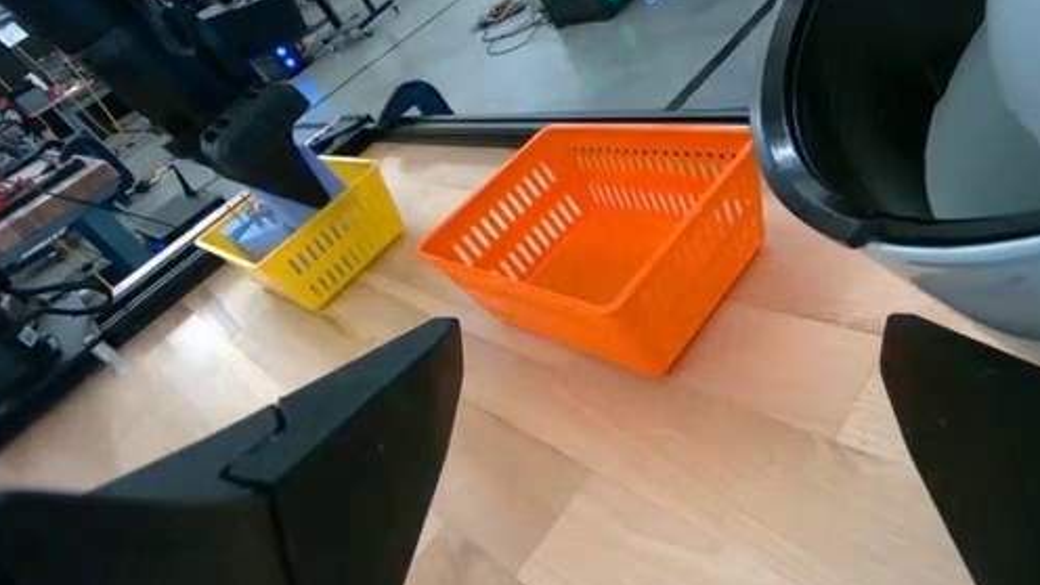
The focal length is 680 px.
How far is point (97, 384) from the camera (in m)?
0.55
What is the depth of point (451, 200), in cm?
52.0
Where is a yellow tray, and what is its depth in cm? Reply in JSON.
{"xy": [321, 256], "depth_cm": 45.4}
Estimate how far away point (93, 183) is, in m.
1.50
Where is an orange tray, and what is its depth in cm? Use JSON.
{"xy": [602, 244], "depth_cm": 37.4}
